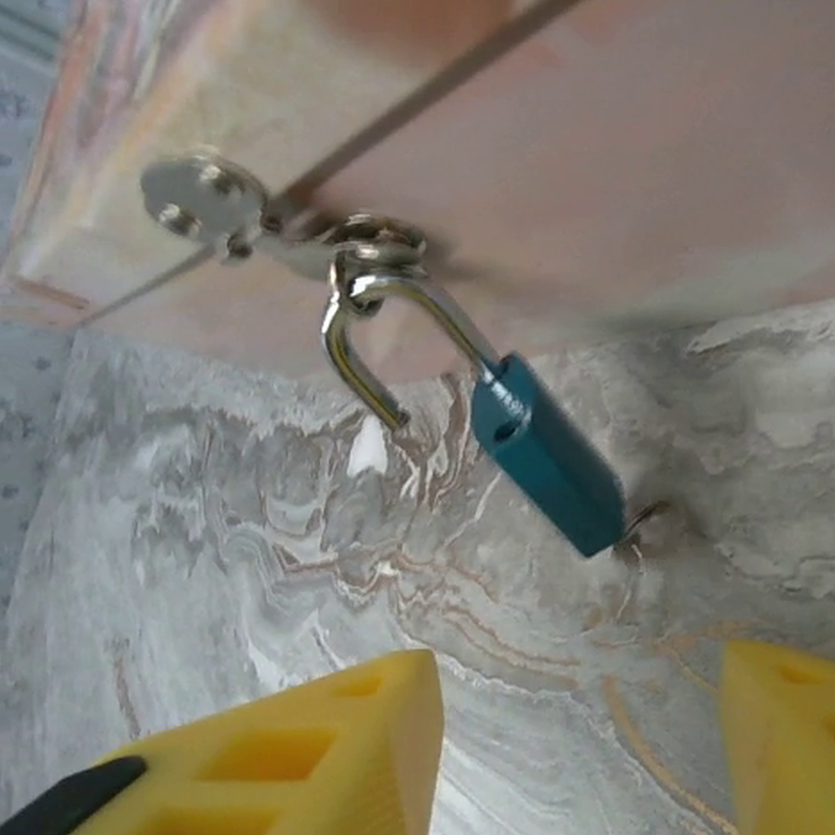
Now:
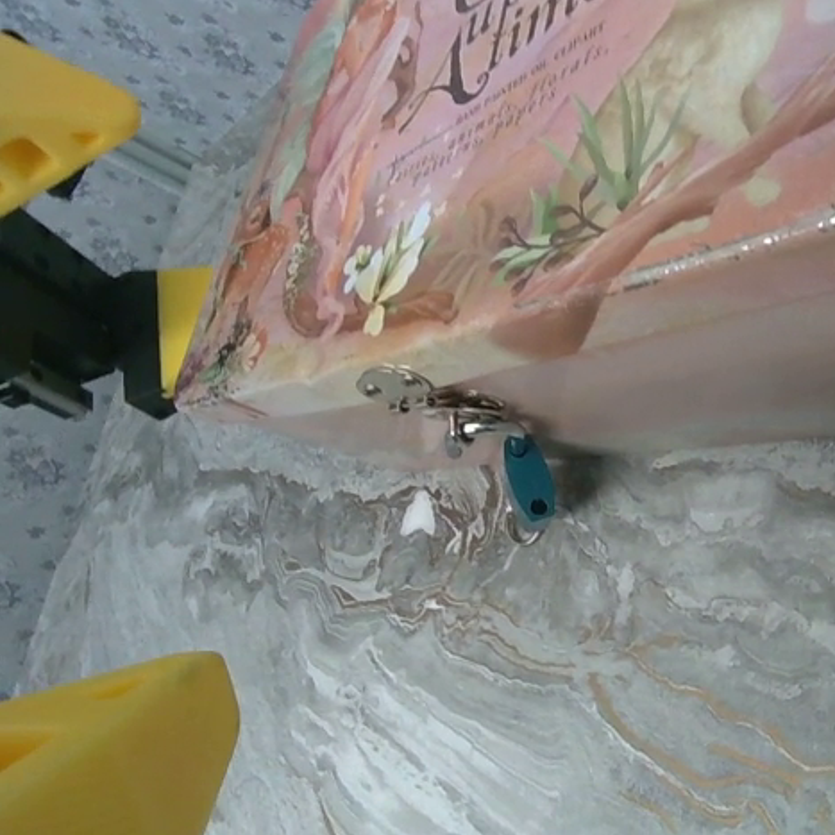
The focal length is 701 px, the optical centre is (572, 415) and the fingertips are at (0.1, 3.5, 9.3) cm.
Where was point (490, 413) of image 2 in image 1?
[397, 253]
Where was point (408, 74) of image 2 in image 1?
out of view
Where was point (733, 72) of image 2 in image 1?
out of view
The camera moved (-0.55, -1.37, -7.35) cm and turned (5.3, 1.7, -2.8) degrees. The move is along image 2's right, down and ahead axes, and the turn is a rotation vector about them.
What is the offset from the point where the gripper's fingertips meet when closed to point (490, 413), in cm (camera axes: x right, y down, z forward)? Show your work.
Match in image 1: (397, 253)
Lens distortion: small
Corrected for the turn = (397, 253) rotated by (-5.3, -1.7, 2.8) degrees = (384, 310)
Disparity in x = 384 - 490 = -106 px
Pixels from centre = 384 - 572 = -188 px
Depth = (focal length * move right - pixels from centre * move ahead) / disparity = (701 * (-0.55) - (-188) * (-7.35)) / (-106) = (-385.55 - 1381.8) / (-106) = -1767.35 / (-106) = 16.7 cm
Right of the camera = (x - centre x) * depth / focal length = (490 - 572) * 16.7 / 701 = -2.0 cm
Down from the camera = (y - centre y) * depth / focal length = (413 - 415) * 16.7 / 701 = 0.0 cm
Offset = (right, down, depth) - fingertips = (-2.0, 0.0, 16.7) - (0.1, 3.5, 9.3) = (-2.1, -3.5, 7.4) cm
Between the fingers? no
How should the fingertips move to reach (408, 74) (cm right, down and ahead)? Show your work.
Match in image 1: out of view, so can't triangulate
Depth by eye ≈ 18.6 cm
Right of the camera ≈ -4.4 cm
Down from the camera ≈ -9.2 cm
Offset = (right, down, depth) - fingertips = (-4.4, -9.2, 18.6) - (0.1, 3.5, 9.3) = (-4.5, -12.7, 9.3) cm
Between the fingers? no
